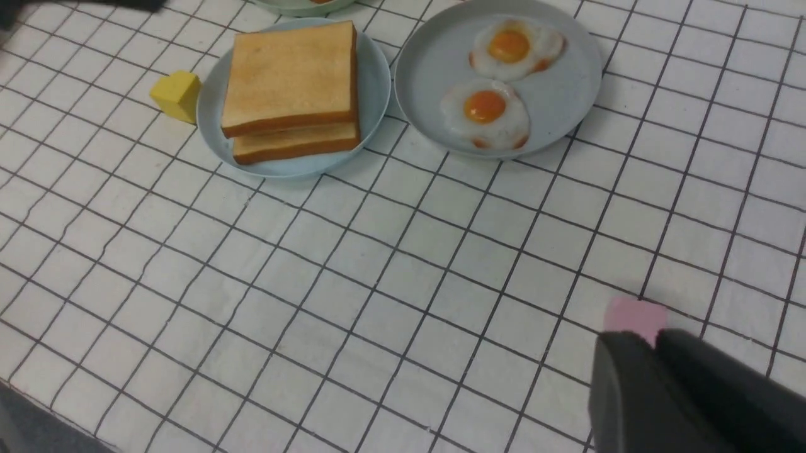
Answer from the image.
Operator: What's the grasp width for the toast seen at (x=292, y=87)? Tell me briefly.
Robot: The real width of the toast seen at (x=292, y=87) is roughly 11.9cm.
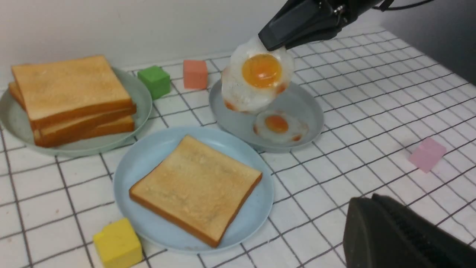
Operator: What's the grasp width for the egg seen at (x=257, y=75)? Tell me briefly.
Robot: The real width of the egg seen at (x=257, y=75) is roughly 6.2cm.
